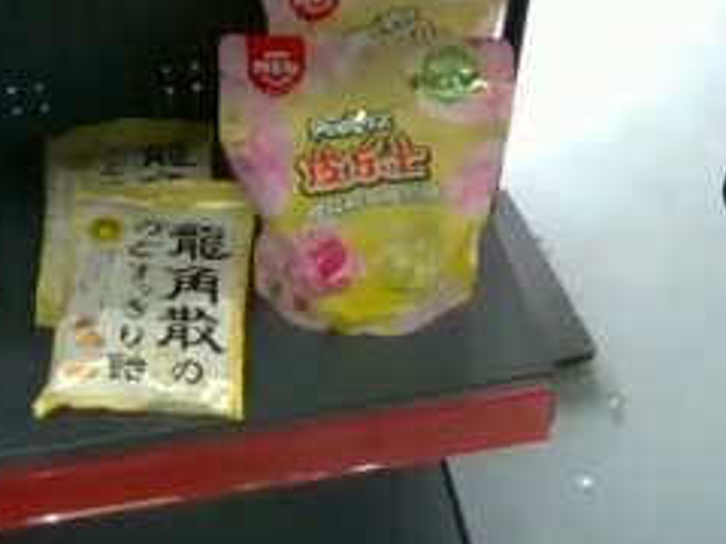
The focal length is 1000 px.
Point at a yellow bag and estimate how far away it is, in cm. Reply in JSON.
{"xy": [158, 258], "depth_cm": 69.5}
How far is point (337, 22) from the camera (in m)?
0.621
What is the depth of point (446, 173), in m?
0.599
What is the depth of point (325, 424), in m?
0.637
